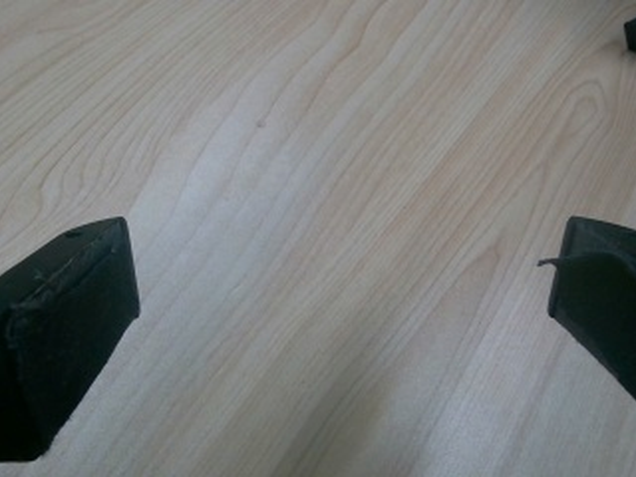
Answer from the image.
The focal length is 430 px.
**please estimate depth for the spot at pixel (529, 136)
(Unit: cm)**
20.2

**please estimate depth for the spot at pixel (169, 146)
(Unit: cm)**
18.5

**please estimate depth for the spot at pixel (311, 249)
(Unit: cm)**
16.9

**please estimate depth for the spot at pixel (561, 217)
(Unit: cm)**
18.5

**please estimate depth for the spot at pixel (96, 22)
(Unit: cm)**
21.4

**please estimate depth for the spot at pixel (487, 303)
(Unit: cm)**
16.5

